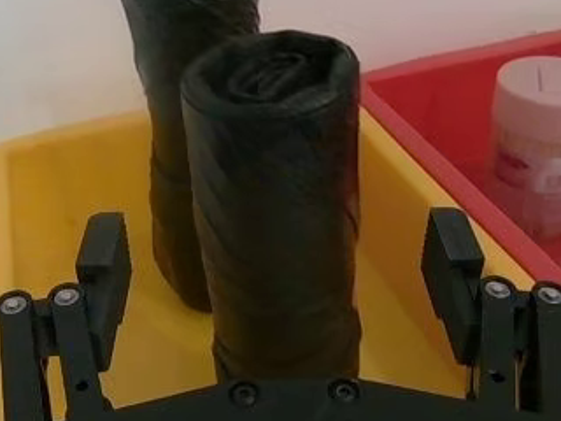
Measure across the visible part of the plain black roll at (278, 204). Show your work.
True size: about 4.4 cm
Endpoints: (196, 205), (359, 204)
Size in pixels = sqrt((359 - 196)^2 + (205 - 204)^2) = 163 px
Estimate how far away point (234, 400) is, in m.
0.117
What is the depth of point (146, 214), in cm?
38.4
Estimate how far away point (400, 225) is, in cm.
32.0
